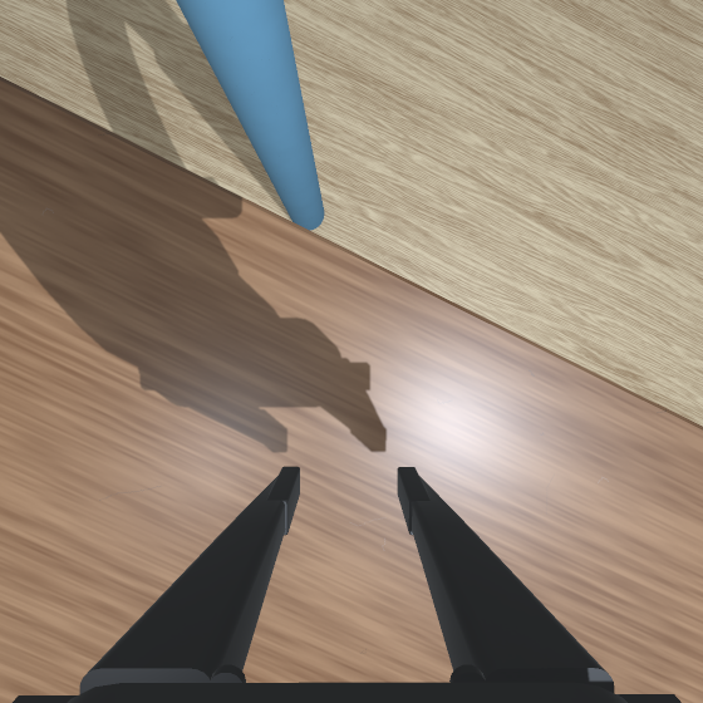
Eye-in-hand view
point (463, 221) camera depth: 1005 millimeters.
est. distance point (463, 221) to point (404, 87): 375 millimeters.
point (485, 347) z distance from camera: 184 millimeters.
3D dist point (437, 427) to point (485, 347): 46 millimeters.
